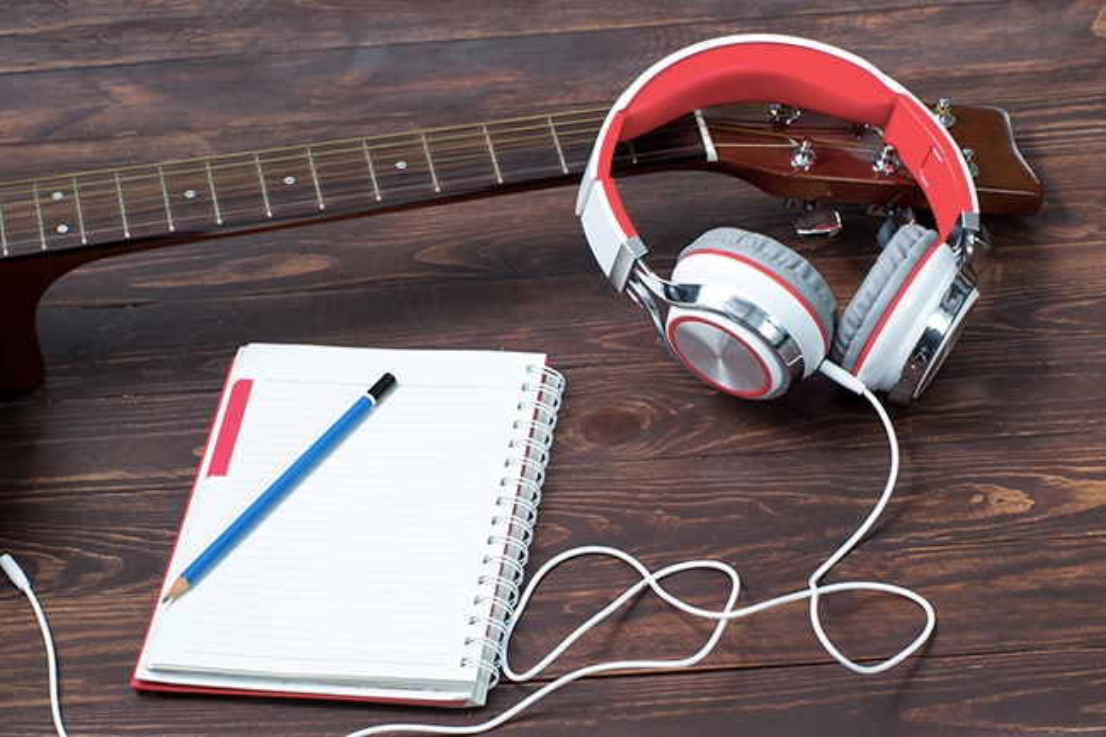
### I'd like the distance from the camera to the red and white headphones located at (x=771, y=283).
92.1 cm

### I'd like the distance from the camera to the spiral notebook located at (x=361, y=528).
95.2 cm

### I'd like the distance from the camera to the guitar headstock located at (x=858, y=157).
103.6 cm

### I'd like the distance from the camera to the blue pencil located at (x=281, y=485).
96.1 cm

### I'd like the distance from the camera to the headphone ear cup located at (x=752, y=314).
91.9 cm

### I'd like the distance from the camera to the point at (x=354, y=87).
117.3 cm

